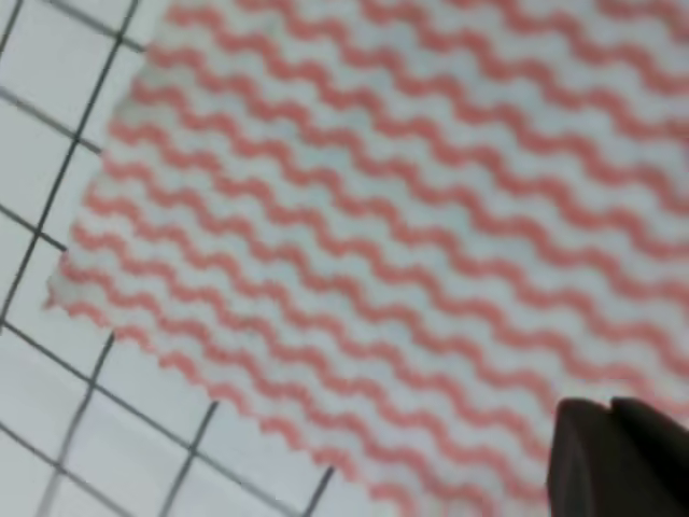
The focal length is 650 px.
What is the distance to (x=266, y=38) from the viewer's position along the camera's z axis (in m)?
0.220

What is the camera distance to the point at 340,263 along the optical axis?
0.724 ft

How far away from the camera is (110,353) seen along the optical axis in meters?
0.250

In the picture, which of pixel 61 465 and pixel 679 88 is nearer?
pixel 679 88

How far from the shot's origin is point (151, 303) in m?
0.242

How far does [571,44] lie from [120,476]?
0.720 ft

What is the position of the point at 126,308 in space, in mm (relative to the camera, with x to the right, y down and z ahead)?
(-77, 12, 246)

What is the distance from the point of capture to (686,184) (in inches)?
7.40

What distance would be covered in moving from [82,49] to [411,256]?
0.143 meters

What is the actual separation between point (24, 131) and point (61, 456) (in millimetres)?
127

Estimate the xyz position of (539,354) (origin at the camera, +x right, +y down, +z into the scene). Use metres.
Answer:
(0.064, 0.024, 0.204)

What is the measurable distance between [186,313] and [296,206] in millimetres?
58

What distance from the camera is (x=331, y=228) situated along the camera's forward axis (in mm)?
221

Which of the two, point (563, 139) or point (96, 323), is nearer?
point (563, 139)

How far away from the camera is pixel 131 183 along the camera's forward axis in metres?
0.240

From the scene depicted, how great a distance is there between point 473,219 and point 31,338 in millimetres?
177

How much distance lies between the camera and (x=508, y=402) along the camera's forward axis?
208mm

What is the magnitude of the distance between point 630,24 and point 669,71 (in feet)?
0.057

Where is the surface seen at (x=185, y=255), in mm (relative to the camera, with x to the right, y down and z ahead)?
(-53, -8, 237)

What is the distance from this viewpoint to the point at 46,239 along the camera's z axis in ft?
0.830
